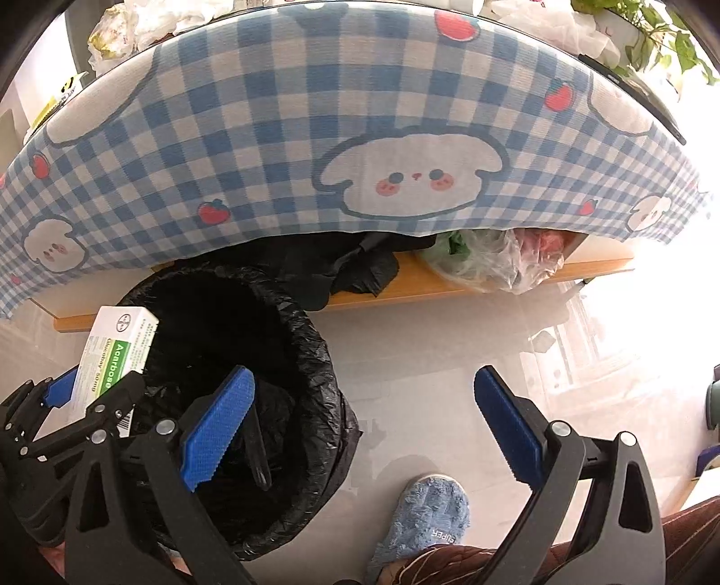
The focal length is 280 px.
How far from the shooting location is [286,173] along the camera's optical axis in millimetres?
149

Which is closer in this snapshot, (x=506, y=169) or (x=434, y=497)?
(x=506, y=169)

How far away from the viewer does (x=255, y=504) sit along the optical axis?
21.9 centimetres

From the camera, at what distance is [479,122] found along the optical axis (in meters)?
0.128

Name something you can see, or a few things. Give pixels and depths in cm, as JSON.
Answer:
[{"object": "blue slipper", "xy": [425, 518], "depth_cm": 29.5}, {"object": "checked tablecloth", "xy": [270, 135], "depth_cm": 12.4}]

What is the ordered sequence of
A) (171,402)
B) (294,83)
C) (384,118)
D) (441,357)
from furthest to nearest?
(441,357) > (171,402) > (384,118) > (294,83)

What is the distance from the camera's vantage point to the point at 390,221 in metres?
0.205

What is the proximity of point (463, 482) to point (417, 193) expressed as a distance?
449 mm

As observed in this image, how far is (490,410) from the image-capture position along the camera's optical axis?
92 mm

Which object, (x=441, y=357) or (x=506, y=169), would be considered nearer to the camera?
(x=506, y=169)

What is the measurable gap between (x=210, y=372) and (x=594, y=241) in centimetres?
63.1

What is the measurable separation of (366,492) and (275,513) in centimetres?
26.2

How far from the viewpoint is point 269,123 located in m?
0.117

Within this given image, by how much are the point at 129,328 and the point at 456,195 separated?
246mm

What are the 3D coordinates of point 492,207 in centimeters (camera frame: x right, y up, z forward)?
(10.0, 6.8, 19.9)

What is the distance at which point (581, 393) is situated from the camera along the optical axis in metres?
0.452

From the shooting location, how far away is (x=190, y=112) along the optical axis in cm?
9.6

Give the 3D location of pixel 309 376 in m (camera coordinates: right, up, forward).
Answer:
(-0.042, -0.061, 0.194)
